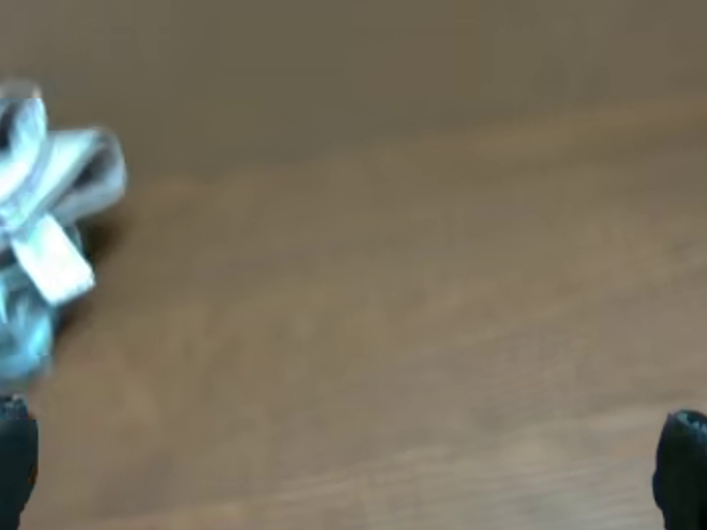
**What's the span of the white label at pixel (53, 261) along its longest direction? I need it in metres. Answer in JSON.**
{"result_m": 0.05}

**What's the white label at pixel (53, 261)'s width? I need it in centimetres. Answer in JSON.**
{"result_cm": 3}

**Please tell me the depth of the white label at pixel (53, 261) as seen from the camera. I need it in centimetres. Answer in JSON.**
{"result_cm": 41}

